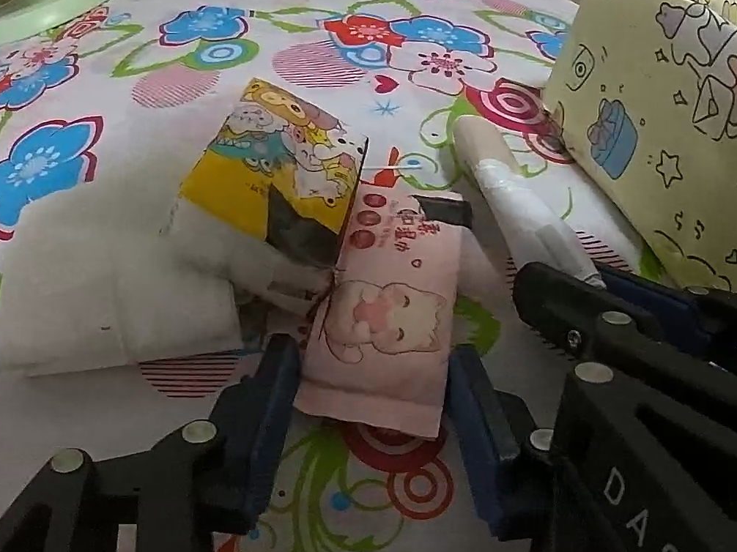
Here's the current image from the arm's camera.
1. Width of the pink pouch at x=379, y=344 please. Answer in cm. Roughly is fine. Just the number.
4
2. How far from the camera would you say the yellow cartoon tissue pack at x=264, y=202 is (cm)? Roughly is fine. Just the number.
12
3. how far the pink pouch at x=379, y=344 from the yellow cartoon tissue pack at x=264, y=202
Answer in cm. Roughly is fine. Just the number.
5
